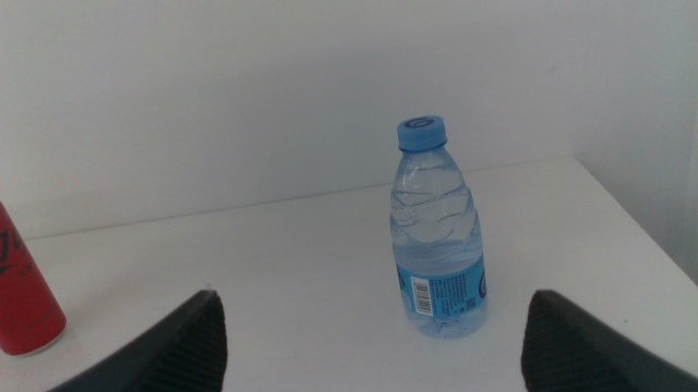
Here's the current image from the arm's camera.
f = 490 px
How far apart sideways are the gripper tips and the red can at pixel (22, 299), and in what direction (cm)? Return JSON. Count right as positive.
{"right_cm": -29.9}
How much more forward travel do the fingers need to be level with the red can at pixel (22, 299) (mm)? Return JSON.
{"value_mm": 279}
